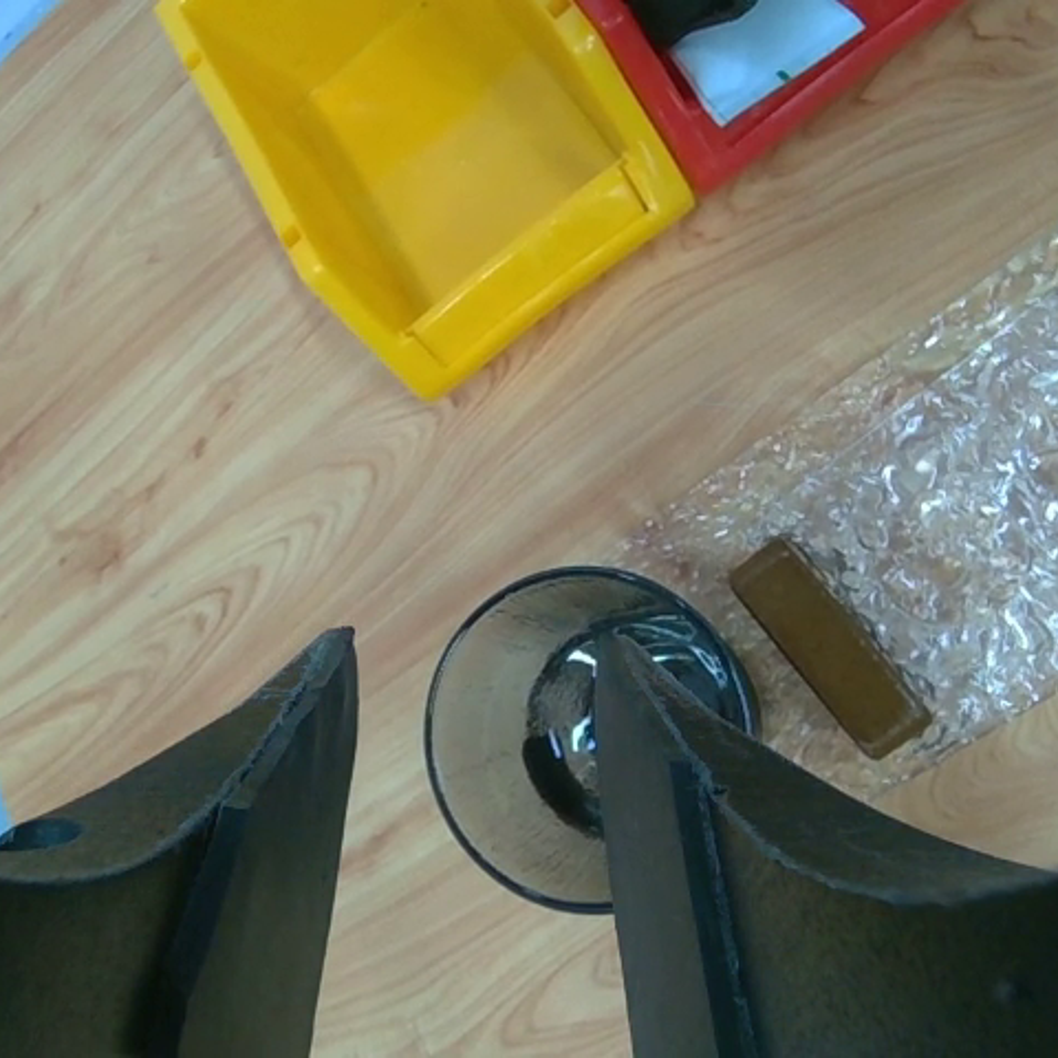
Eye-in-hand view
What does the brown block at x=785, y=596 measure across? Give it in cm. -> about 1.9 centimeters
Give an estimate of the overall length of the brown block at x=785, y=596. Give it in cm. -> about 5.8 centimeters
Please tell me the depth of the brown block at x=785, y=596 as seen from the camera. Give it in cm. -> about 24.5 centimeters
